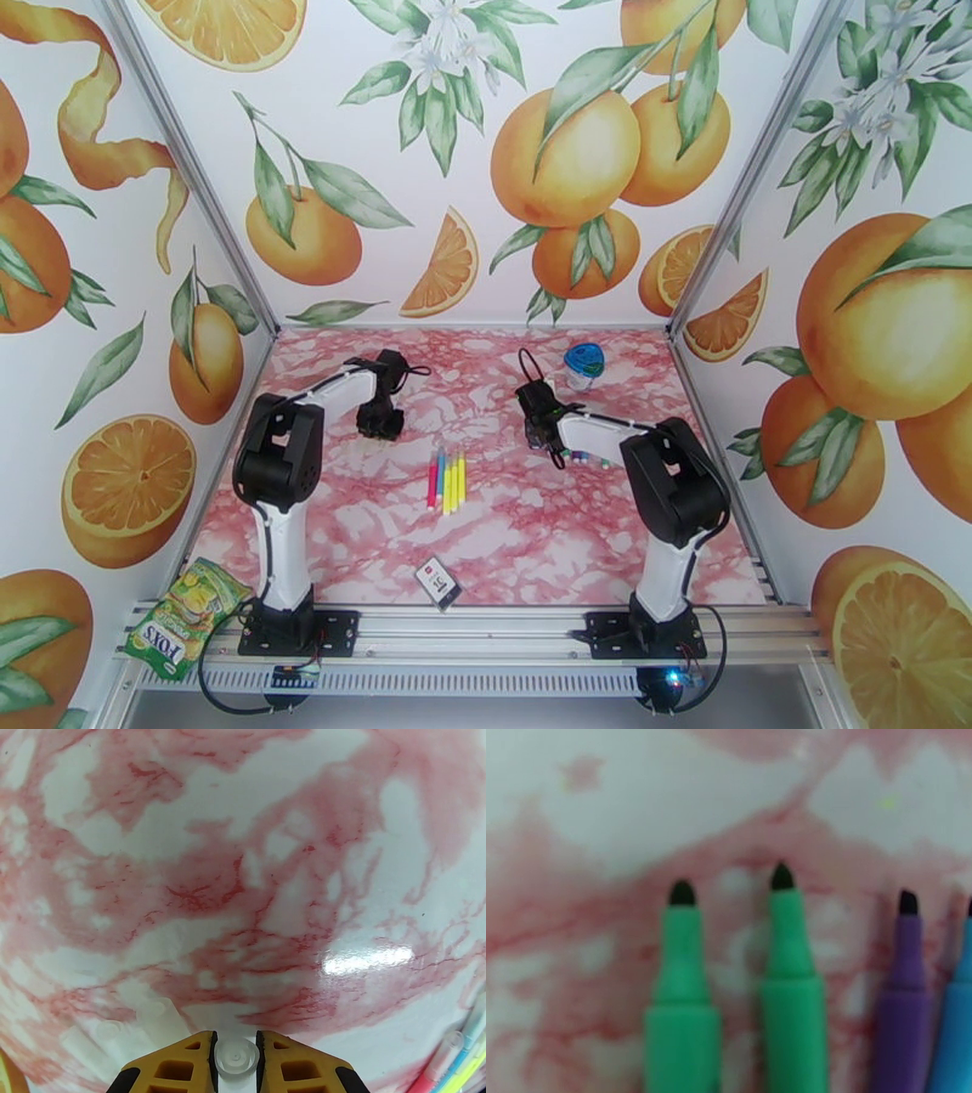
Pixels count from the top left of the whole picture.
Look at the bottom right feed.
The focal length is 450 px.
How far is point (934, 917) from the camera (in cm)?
11.8
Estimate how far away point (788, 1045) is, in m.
0.095
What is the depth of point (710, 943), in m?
0.104
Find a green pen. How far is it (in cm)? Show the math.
Pixel: (681, 1020)
Edges: (644, 1068), (721, 1068)
Apparent size = 721 − 644 = 77 px
Actual size ≈ 1.4 cm
Depth = focal length × actual size ÷ apparent size = 450 × 1.4 ÷ 77 = 8.2 cm
